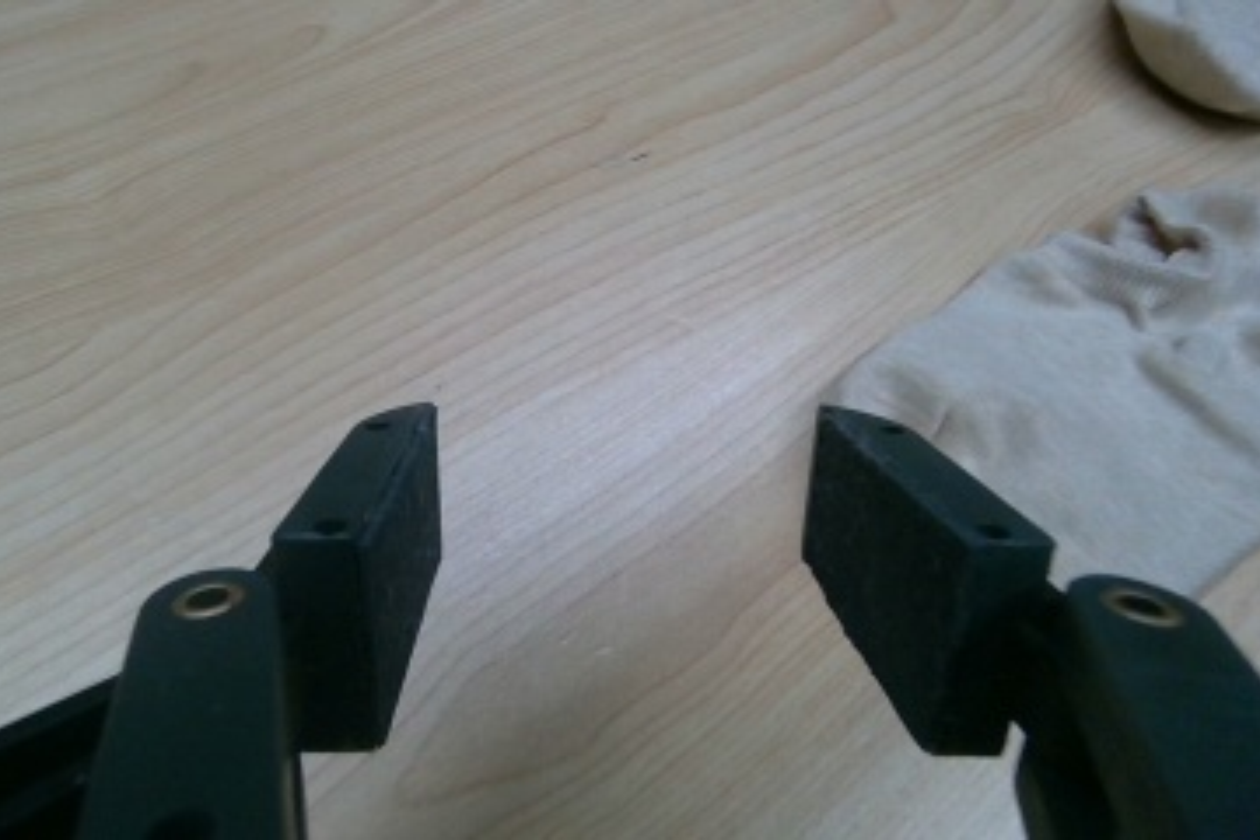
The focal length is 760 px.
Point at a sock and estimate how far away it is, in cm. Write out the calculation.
Position in the image: (1097, 376)
Edge pixels: (1020, 252), (1234, 559)
Size in pixels = sqrt((1234 - 1020)**2 + (559 - 252)**2) = 374 px
Real size ~ 8.4 cm
Distance from the camera = focal length * real size / size in pixels = 760 * 8.4 / 374 = 17.1 cm
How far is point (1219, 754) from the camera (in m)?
0.050
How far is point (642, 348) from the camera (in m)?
0.183
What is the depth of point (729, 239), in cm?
20.5
